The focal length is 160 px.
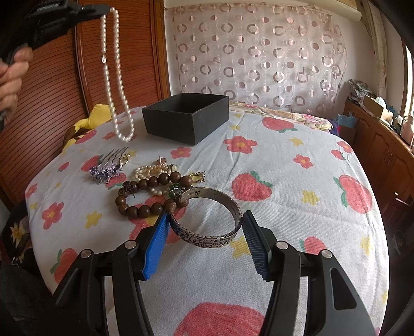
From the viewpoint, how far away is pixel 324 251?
60mm

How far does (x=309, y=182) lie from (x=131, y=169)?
255 mm

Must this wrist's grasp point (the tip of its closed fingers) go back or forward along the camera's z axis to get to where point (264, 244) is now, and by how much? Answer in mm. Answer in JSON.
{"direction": "back", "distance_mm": 52}

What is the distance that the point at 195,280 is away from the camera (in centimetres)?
10.7

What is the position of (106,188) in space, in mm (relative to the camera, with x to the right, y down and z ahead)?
(-140, 20, 192)

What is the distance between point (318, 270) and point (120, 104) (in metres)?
1.199

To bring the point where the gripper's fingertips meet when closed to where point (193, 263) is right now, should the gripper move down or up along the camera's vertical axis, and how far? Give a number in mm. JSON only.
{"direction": "down", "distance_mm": 38}

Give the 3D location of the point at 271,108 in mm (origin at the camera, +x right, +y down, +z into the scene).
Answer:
(852, -860, 1831)

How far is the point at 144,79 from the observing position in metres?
1.031

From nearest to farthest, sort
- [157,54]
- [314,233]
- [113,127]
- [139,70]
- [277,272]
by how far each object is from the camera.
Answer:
[277,272]
[314,233]
[113,127]
[139,70]
[157,54]

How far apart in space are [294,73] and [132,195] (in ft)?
6.873

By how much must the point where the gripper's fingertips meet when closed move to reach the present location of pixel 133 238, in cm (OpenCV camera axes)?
(-7.3, 2.7, 0.7)

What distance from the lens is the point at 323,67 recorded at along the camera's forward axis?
116.3cm

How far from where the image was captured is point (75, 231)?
0.442ft

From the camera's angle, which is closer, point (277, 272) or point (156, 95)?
point (277, 272)

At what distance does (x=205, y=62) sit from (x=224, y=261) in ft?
7.377

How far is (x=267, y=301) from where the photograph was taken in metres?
0.087

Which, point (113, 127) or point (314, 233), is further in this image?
point (113, 127)

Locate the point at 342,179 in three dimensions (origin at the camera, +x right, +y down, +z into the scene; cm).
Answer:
(21.1, 0.9, 18.0)

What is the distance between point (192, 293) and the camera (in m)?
0.098

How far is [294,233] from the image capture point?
0.431 feet

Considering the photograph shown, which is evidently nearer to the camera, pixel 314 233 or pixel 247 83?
pixel 314 233

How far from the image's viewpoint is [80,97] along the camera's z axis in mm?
625

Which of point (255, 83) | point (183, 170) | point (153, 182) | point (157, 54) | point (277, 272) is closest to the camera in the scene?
point (277, 272)

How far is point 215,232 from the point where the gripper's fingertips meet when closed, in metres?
0.022

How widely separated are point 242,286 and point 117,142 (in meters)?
0.333

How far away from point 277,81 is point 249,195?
2.002 m
